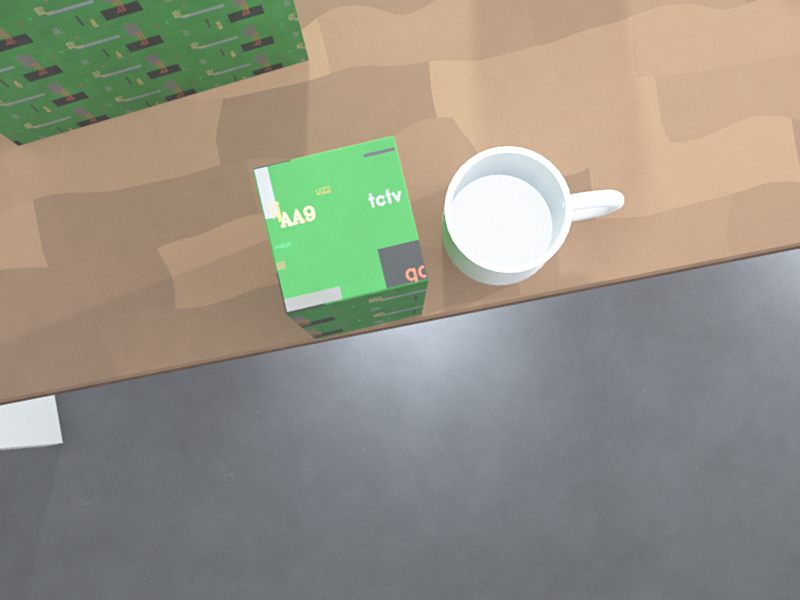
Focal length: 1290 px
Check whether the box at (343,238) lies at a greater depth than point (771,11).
no
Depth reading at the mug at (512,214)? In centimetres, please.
82.2 centimeters, roughly.
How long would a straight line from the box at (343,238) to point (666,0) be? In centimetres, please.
About 34.5 centimeters.
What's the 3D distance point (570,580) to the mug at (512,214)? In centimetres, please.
I'd say 85.7 centimeters.
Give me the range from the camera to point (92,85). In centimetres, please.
Roughly 75.5 centimeters.
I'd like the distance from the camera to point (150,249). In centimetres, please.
Looks like 82.5 centimeters.
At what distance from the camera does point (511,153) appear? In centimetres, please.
75.6 centimeters from the camera.
